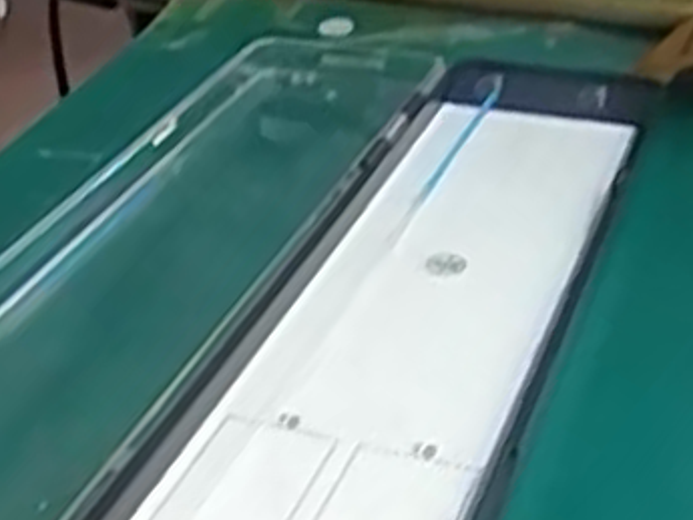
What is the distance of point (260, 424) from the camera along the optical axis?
0.225 meters

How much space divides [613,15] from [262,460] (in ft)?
0.726

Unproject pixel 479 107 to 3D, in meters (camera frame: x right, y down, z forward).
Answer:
(0.033, -0.038, 0.340)

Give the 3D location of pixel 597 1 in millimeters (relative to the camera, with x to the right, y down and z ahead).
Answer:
(72, -74, 394)

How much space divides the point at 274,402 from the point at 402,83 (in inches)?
6.04

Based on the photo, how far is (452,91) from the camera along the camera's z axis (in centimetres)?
34.5

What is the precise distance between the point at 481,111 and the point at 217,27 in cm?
10.5

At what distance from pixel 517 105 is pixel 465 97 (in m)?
0.013

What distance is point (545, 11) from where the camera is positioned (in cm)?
40.2

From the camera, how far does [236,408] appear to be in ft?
0.744

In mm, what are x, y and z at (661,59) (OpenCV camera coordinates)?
(85, -54, 370)

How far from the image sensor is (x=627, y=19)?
393 mm

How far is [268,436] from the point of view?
22.3 centimetres

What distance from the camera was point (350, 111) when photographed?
0.376 m

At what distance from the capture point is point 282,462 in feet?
0.715

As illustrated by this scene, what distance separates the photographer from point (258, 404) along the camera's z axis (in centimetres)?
22.8

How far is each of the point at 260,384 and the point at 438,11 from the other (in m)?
0.205

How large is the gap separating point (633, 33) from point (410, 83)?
73 millimetres

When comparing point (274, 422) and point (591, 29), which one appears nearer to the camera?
point (274, 422)
